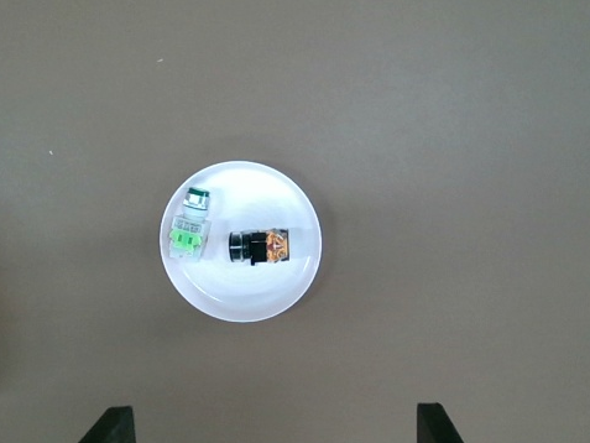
### Is it more than 26 cm from the camera to the spot at pixel 94,50?
Yes

### How far does the camera sit from the spot at pixel 496,245 (centimetres)? Leave out the unit.
54.0

### The spot at pixel 557,66 vs the spot at pixel 21,434: is the first one nearer the camera?
Yes

### Quick one: depth of the spot at pixel 513,139 (centimetres)? Leave out the unit.
52.7

### Depth of the spot at pixel 473,100 from the viewer (centimetres)? Leave out the unit.
52.6

### Now find how far the spot at pixel 513,139 is from the spot at pixel 94,50. Measure in centimetres. Leave out the unit.
47.9

### How far from the camera would you say the spot at pixel 392,356 is (centimetres)? Leave out the unit.
56.2

